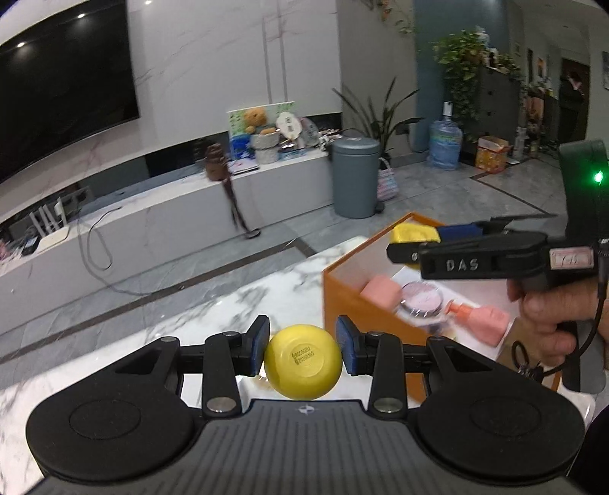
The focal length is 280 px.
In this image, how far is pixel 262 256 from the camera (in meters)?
1.268

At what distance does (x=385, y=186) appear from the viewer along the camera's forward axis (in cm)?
160.0

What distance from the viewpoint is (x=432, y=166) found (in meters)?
2.170

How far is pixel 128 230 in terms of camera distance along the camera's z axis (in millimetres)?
1088

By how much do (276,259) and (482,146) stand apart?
210.8 centimetres

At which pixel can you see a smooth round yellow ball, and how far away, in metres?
(303, 361), 0.113 metres

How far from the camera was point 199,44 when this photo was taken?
104.5 centimetres

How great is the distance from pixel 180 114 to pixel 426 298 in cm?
136.5

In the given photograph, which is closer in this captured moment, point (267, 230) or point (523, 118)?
point (267, 230)

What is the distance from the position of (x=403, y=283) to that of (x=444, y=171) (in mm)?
2015

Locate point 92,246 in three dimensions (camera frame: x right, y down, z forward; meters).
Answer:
(-0.959, -0.034, 1.013)

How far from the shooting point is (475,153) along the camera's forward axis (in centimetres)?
216.5

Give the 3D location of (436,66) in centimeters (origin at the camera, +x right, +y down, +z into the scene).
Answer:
(108.4, -157.8, 181.7)

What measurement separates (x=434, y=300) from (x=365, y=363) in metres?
0.351

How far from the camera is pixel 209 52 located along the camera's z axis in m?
1.095

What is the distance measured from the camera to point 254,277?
1154 millimetres

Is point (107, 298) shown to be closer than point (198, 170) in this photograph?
Yes
